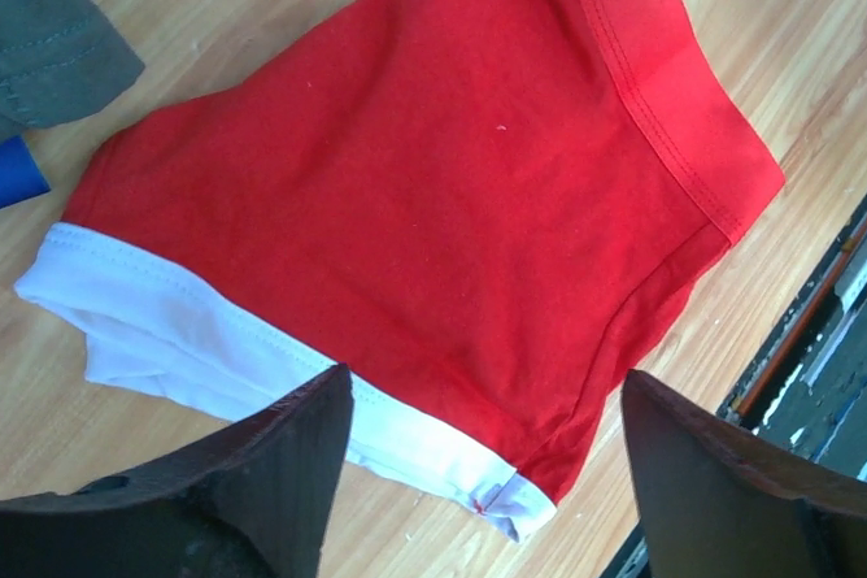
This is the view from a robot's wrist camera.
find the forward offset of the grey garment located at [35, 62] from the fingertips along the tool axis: Looks like 3.5 centimetres.
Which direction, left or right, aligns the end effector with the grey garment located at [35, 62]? That's left.
